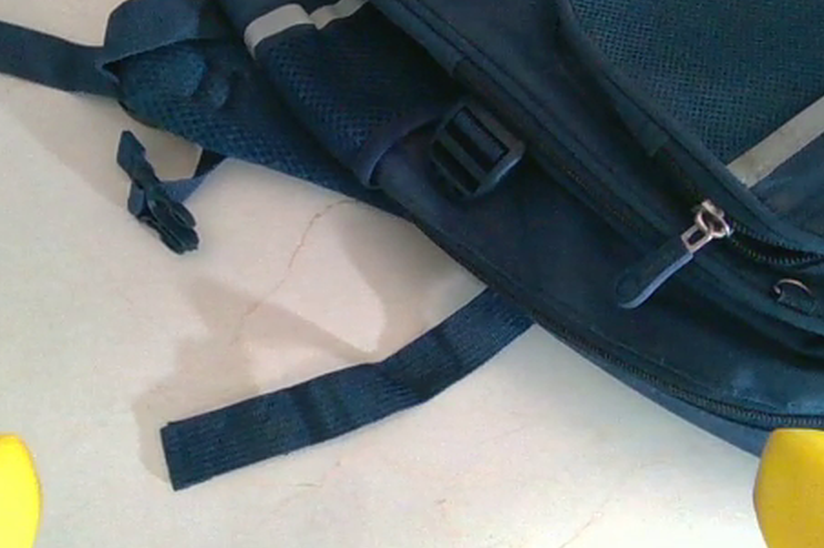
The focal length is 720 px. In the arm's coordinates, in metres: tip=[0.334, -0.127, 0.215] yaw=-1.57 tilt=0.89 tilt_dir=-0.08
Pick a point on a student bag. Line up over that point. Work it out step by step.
Student bag: pixel (529, 142)
Going straight down, the gripper lands at: (347, 513)
Offset right in the picture ≈ 0.061 m
Offset up in the picture ≈ 0.120 m
Picture right, in the arm's axes = (cos(yaw), sin(yaw)) = (cos(-1.57), sin(-1.57)) = (0.001, -1.000)
Picture up, in the arm's axes = (-sin(yaw), cos(yaw)) = (1.000, 0.001)
Move = offset right × picture right + offset up × picture up = 0.061 × (0.001, -1.000) + 0.120 × (1.000, 0.001) = (0.120, -0.061) m
Target = tip + move = (0.334, -0.127) + (0.120, -0.061) = (0.454, -0.188) m
Distance to move = √(0.120² + (-0.061)²) = 0.135 m
Lined up before the move (within 0.02 m)? 0.135 ≥ 0.02, so no
